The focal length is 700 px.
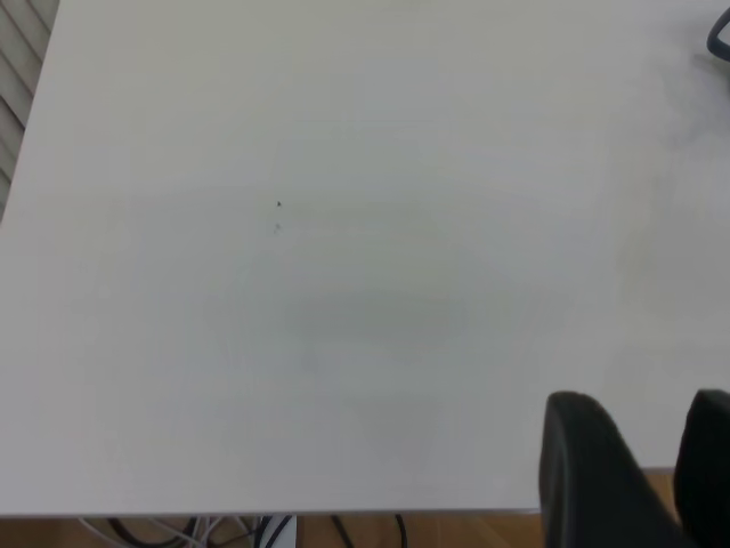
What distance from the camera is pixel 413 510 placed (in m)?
0.436

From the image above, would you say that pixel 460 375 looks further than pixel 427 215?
No

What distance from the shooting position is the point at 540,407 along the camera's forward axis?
1.519 ft

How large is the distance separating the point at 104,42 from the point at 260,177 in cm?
20.5

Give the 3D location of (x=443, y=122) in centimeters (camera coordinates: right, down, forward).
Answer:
(5.8, -13.1, 57.3)

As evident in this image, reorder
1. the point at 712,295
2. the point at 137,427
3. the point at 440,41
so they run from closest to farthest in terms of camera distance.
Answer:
the point at 137,427
the point at 712,295
the point at 440,41

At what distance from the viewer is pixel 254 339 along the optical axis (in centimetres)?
49.0

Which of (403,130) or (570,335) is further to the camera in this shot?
(403,130)

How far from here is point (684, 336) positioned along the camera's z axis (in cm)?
48.4

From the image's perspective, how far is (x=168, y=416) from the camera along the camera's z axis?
46.6 centimetres

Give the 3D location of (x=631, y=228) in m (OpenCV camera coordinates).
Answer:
(0.193, -0.040, 0.525)

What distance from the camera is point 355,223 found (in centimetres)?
53.2

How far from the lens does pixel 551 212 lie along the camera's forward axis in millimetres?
532

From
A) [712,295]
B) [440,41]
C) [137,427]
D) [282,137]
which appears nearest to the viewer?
[137,427]

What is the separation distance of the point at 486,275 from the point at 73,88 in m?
0.382

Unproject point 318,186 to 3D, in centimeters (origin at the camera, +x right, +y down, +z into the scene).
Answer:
(-4.2, -7.5, 54.7)

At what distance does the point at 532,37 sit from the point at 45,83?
419mm

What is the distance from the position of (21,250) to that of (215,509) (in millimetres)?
248

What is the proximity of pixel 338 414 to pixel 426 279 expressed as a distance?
0.118 meters

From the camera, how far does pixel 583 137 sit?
0.564 meters

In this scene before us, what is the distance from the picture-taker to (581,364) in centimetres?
47.6

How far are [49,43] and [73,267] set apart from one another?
23.4 cm
